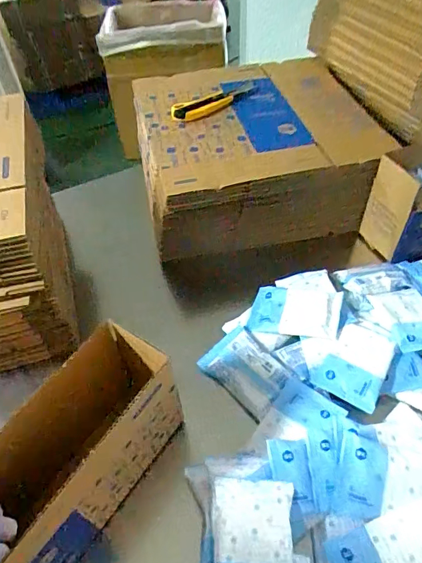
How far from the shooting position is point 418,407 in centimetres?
61.3

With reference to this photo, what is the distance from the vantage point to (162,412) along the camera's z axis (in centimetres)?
52.1

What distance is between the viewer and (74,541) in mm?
473

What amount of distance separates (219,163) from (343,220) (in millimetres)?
267

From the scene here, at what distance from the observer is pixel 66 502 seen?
16.07 inches

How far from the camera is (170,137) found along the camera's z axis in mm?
869

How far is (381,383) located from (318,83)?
0.705 metres

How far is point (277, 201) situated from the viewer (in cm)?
80.4

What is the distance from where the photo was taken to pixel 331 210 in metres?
0.835

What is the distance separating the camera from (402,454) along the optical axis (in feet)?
1.695

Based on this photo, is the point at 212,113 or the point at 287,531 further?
the point at 212,113

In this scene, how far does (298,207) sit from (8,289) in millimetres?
515

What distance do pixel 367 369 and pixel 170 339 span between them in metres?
0.566

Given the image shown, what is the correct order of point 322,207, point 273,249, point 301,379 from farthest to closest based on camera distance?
point 273,249 → point 322,207 → point 301,379

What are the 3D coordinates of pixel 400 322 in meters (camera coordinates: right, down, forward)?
(0.291, 0.063, 0.680)

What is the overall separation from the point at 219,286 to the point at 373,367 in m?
0.453

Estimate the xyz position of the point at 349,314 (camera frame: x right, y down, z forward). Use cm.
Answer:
(21.5, 5.1, 68.5)

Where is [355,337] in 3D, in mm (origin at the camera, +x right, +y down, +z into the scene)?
(217, 84, 662)

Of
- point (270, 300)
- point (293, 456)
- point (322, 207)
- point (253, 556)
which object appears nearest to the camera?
point (253, 556)

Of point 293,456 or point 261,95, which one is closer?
point 293,456

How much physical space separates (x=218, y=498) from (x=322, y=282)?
0.404 metres

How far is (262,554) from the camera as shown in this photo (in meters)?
0.460

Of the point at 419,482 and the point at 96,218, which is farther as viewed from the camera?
the point at 96,218
